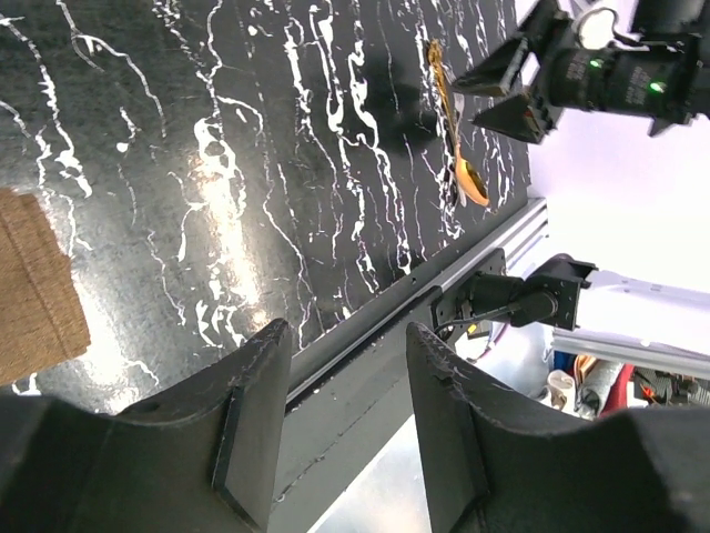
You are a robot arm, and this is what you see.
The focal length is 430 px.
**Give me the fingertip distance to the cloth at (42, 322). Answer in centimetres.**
16.4

